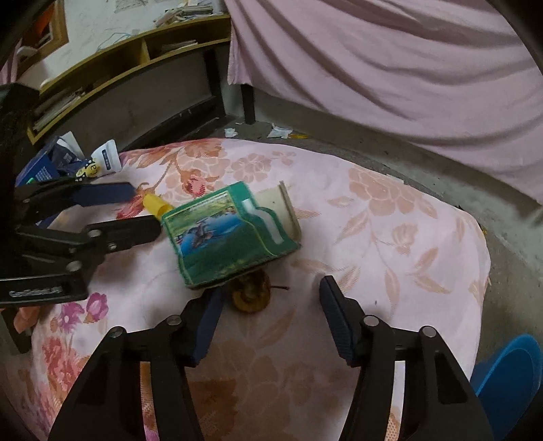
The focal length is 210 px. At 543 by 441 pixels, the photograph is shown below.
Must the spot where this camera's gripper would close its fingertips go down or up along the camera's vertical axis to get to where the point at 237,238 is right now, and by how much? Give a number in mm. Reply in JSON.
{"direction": "up", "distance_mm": 30}

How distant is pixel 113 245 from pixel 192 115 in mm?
1284

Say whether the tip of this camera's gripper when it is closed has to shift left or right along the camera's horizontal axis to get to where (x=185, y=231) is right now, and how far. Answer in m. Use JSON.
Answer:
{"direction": "left", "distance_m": 0.051}

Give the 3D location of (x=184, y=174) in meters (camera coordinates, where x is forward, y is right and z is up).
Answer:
(0.172, -0.076, 0.046)

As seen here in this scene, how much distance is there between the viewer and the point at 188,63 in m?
0.885

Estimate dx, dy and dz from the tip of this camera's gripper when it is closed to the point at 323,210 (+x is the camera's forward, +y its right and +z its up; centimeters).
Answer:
(0.6, 3.5, 4.7)

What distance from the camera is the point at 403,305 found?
0.308 feet

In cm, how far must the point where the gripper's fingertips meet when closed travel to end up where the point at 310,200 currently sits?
6.2

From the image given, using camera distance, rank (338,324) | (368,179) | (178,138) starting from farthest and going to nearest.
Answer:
(178,138), (368,179), (338,324)

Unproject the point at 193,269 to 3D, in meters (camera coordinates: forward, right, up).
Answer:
(0.104, -0.040, -0.023)

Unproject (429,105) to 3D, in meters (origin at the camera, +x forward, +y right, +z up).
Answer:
(0.479, 0.567, 0.428)

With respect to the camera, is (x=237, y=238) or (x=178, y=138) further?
(x=178, y=138)

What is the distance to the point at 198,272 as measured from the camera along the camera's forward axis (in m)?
0.102

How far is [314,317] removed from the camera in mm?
103

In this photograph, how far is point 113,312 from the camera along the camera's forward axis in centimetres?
9.6

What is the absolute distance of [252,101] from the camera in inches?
41.78

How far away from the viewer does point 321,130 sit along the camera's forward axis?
0.966m

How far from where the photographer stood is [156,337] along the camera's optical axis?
62 millimetres

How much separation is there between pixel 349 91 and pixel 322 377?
0.858 m

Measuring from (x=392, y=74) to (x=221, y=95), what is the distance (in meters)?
1.053

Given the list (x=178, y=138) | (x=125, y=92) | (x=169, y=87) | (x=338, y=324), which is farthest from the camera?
(x=178, y=138)

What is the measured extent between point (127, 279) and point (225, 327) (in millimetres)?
75

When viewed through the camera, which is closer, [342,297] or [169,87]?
[342,297]

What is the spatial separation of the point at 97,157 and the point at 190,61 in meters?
1.170

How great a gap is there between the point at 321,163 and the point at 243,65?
0.980 meters

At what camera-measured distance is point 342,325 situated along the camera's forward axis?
0.074m

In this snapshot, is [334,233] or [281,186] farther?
[281,186]
